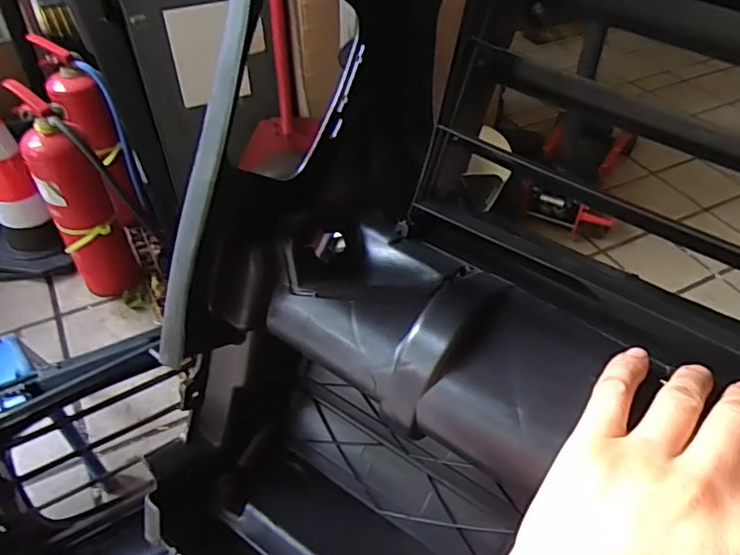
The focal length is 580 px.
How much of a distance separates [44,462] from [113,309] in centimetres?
56.6

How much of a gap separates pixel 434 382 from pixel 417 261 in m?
0.094

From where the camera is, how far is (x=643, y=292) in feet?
1.339

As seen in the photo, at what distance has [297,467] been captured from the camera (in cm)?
51.5

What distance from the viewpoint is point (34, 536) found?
34.14 inches

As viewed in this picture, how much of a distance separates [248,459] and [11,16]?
1.433 m

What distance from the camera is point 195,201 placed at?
1.017 ft

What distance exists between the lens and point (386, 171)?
0.438 m

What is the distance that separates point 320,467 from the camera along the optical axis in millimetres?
509

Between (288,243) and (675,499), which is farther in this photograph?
(288,243)

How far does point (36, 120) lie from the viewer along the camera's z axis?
1170 millimetres

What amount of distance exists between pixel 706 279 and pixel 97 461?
1558mm

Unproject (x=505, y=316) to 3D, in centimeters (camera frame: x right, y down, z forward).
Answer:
(7.9, 2.3, 33.5)

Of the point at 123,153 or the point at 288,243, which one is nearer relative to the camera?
the point at 288,243

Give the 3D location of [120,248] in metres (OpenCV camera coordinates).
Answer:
(-0.603, -0.069, 1.430)

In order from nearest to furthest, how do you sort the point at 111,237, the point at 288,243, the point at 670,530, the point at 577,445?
the point at 670,530 < the point at 577,445 < the point at 288,243 < the point at 111,237

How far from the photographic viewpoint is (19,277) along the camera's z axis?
143.6 cm

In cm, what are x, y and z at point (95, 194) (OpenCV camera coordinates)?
(-62.2, -18.7, 134.8)

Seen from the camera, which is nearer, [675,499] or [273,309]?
[675,499]

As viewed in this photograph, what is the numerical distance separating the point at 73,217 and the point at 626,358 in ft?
4.136

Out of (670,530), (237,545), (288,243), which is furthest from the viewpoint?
(237,545)

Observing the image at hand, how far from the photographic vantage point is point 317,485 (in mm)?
515

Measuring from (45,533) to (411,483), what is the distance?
699mm
